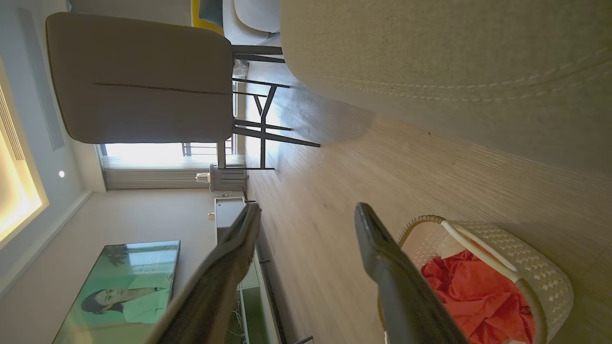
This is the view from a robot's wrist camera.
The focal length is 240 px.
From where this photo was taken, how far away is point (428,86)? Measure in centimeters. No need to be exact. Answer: Maybe 19 cm.
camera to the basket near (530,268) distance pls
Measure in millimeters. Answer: Roughly 293 mm from the viewpoint.
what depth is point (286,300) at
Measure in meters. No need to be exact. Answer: Roughly 1.83 m from the viewpoint.
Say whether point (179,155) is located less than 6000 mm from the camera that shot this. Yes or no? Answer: Yes
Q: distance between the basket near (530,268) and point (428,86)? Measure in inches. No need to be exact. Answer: The distance is about 11 in.
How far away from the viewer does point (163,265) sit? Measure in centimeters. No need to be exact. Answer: Its depth is about 242 cm.
